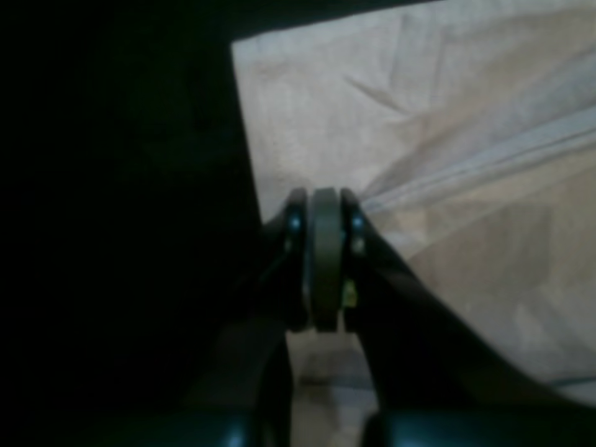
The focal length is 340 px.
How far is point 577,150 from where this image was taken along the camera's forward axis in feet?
0.382

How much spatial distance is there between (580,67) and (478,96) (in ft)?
0.116

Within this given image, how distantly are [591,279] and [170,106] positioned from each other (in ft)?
0.592

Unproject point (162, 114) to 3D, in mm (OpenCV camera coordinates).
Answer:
(-56, -45, 144)

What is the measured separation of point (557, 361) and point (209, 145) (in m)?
0.168

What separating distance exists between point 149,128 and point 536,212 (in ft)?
0.521

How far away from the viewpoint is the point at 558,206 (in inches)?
4.75

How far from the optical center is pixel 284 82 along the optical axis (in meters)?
0.132

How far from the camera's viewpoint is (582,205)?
119 millimetres

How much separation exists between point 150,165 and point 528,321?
169 millimetres

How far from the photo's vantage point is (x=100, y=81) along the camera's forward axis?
146 mm

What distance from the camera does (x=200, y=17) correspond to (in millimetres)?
134

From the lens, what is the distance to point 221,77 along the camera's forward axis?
5.36 inches

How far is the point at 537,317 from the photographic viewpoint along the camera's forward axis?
0.128 metres

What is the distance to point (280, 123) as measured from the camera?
13.5 cm

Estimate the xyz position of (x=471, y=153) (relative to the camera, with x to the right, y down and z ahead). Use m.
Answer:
(0.066, -0.027, 0.124)

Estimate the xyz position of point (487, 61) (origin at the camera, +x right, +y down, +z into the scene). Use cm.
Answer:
(6.9, -5.9, 11.8)

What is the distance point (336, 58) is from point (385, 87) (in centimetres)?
2.2
